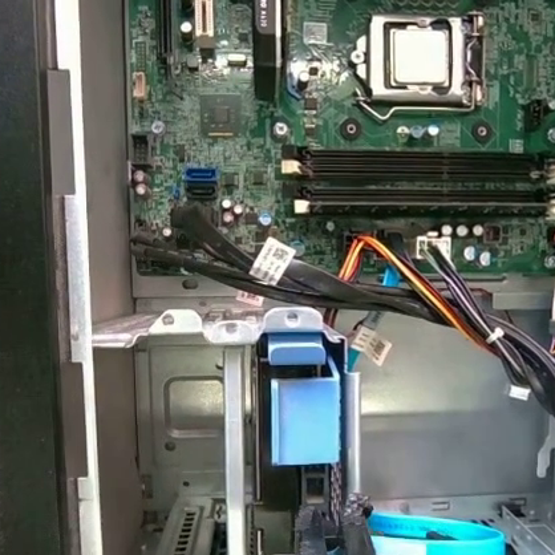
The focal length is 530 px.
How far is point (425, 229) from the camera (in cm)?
29.4
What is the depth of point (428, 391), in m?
0.327
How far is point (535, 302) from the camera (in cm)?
31.4
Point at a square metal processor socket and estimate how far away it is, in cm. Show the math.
Position in the image: (418, 49)
Edge pixels: (391, 57), (448, 57)
Apparent size = 448 - 391 = 57 px
Real size: about 3.2 cm
Distance = focal length * real size / apparent size = 530 * 3.2 / 57 = 29.8 cm
